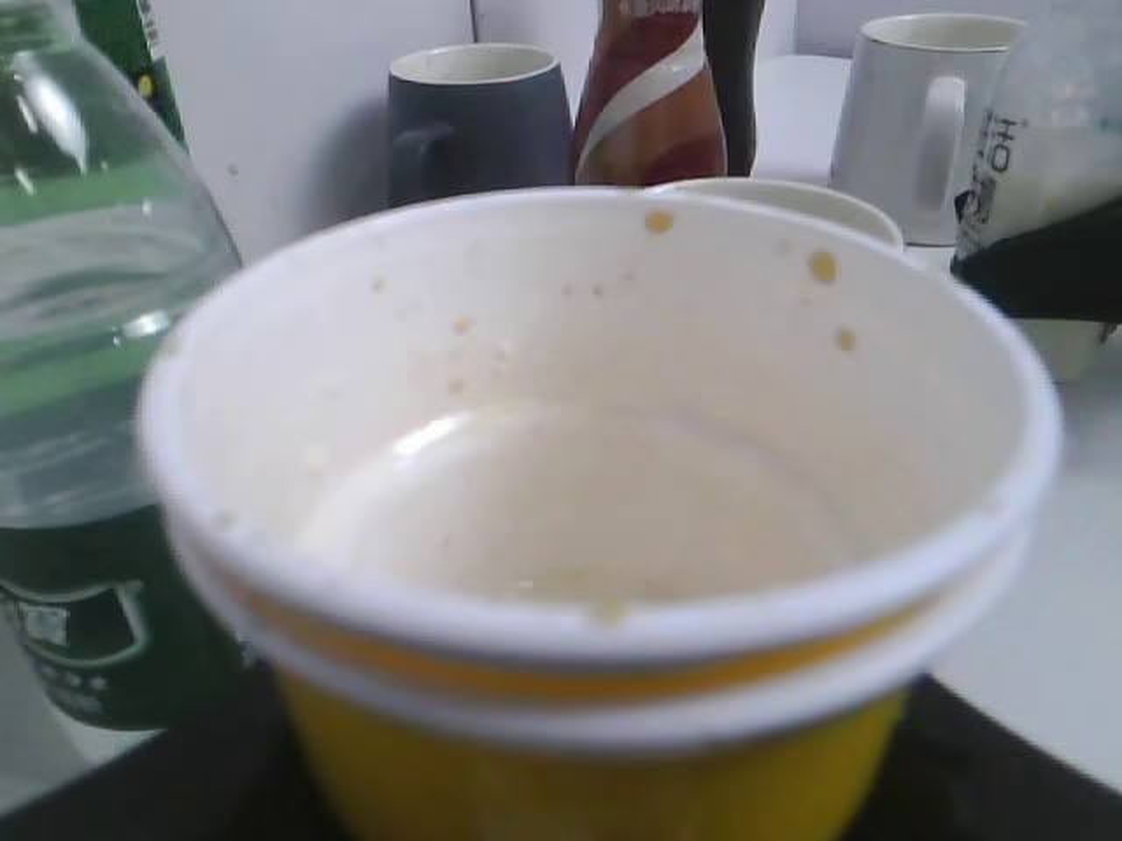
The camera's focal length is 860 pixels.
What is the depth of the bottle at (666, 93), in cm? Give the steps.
True span ≈ 4.4 cm
Opposite edges: (584, 93), (714, 93)
Span in the image = 714 − 584 = 130 px
Depth = focal length × true span / span in the image = 860 × 4.4 / 130 = 29.1 cm
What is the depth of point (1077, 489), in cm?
24.8
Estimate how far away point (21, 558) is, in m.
0.144
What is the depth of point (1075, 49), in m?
0.251
